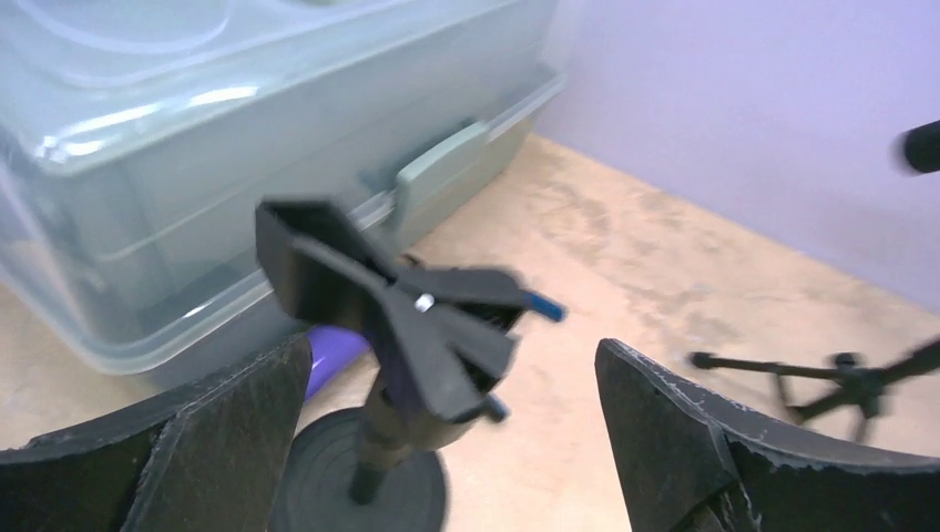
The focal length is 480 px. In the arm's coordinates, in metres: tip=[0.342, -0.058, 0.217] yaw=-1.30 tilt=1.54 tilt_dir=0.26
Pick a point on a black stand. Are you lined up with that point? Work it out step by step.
Black stand: at (862, 382)
Where the gripper would land, going straight down: (452, 347)
Gap right in the picture ≈ 0.339 m
Gap up in the picture ≈ 0.084 m (measured parallel to the ground, though from here the point appears below the landing spot)
Picture right, in the arm's axes = (cos(yaw), sin(yaw)) = (cos(-1.30), sin(-1.30)) = (0.267, -0.964)
Picture up, in the arm's axes = (-sin(yaw), cos(yaw)) = (0.964, 0.267)
Move = gap right × picture right + gap up × picture up = 0.339 × (0.267, -0.964) + 0.084 × (0.964, 0.267) = (0.171, -0.304) m
Target = tip + move = (0.342, -0.058) + (0.171, -0.304) = (0.513, -0.362) m
Length of the move = √(0.171² + (-0.304)²) = 0.349 m
Lined up (within 0.02 m)? 0.349 ≥ 0.02, so no
